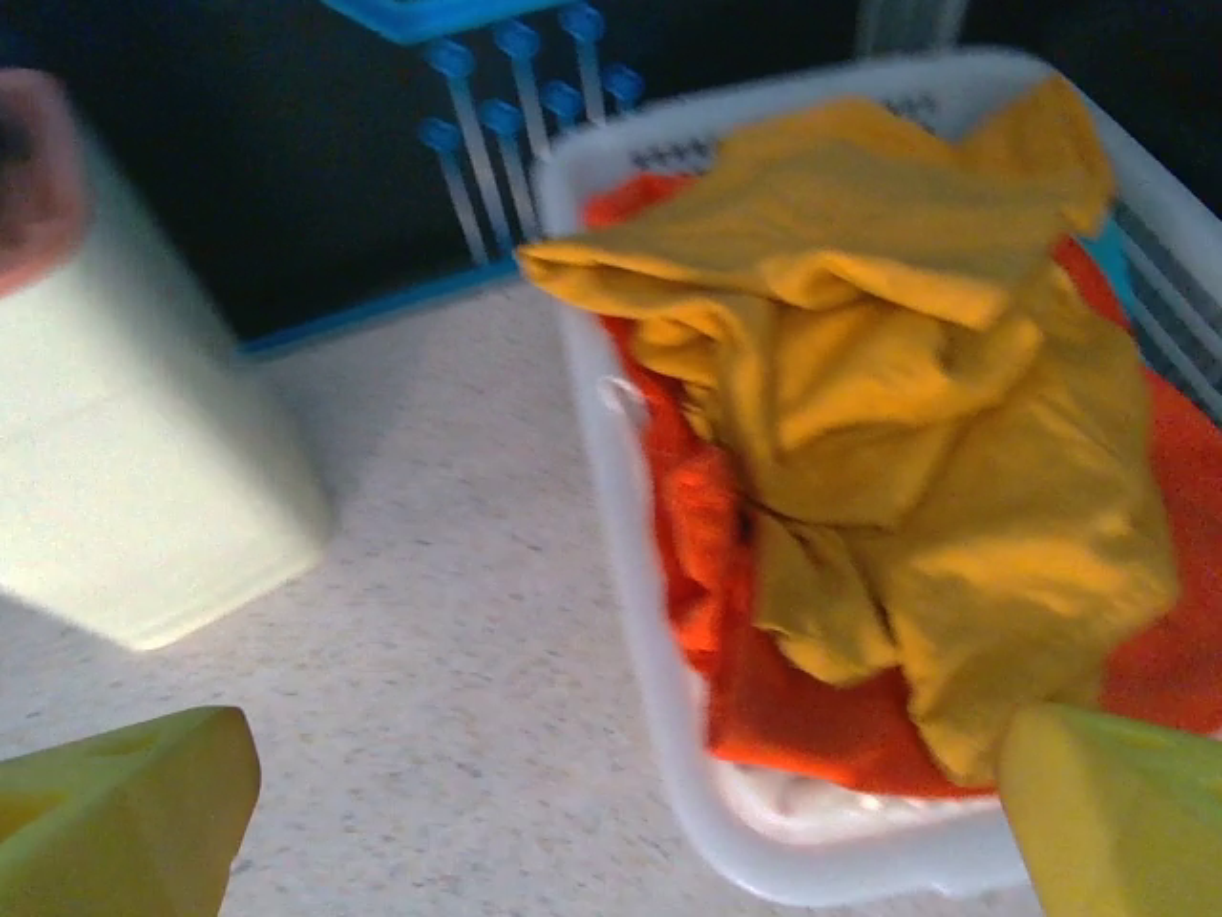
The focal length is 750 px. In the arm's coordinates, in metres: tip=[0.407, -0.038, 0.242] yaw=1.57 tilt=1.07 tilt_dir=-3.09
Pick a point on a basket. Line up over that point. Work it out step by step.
Basket: pixel (841, 870)
Spot straight below the gripper: (687, 900)
Error right in the image: about 0.043 m
Error up in the image: about -0.002 m
Image right, in the arm's axes = (cos(yaw), sin(yaw)) = (cos(1.57), sin(1.57)) = (0.001, 1.000)
Image up, in the arm's axes = (-sin(yaw), cos(yaw)) = (-1.000, 0.001)
Move = error right * image right + error up * image up = 0.043 * (0.001, 1.000) + (-0.002) * (-1.000, 0.001) = (0.002, 0.043) m
Goal = tip + move = (0.407, -0.038) + (0.002, 0.043) = (0.409, 0.005) m
Length of the move = sqrt(0.002^2 + 0.043^2) = 0.043 m
Lined up before moving (within 0.02 m)? 0.043 >= 0.02, so no
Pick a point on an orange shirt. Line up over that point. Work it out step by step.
Orange shirt: pixel (697, 537)
Spot straight below the gripper: (687, 900)
Error right in the image: about 0.013 m
Error up in the image: about 0.087 m
Image right, in the arm's axes = (cos(yaw), sin(yaw)) = (cos(1.57), sin(1.57)) = (0.001, 1.000)
Image up, in the arm's axes = (-sin(yaw), cos(yaw)) = (-1.000, 0.001)
Move = error right * image right + error up * image up = 0.013 * (0.001, 1.000) + 0.087 * (-1.000, 0.001) = (-0.087, 0.013) m
Goal = tip + move = (0.407, -0.038) + (-0.087, 0.013) = (0.320, -0.025) m
Length of the move = sqrt((-0.087)^2 + 0.013^2) = 0.088 m
Lined up before moving (within 0.02 m)? 0.088 >= 0.02, so no
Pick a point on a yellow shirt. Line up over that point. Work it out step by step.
Yellow shirt: pixel (898, 383)
Spot straight below the gripper: (687, 900)
Error right in the image: about 0.078 m
Error up in the image: about 0.127 m
Image right, in the arm's axes = (cos(yaw), sin(yaw)) = (cos(1.57), sin(1.57)) = (0.001, 1.000)
Image up, in the arm's axes = (-sin(yaw), cos(yaw)) = (-1.000, 0.001)
Move = error right * image right + error up * image up = 0.078 * (0.001, 1.000) + 0.127 * (-1.000, 0.001) = (-0.127, 0.078) m
Goal = tip + move = (0.407, -0.038) + (-0.127, 0.078) = (0.280, 0.040) m
Length of the move = sqrt((-0.127)^2 + 0.078^2) = 0.149 m
Lined up before moving (within 0.02 m)? 0.149 >= 0.02, so no
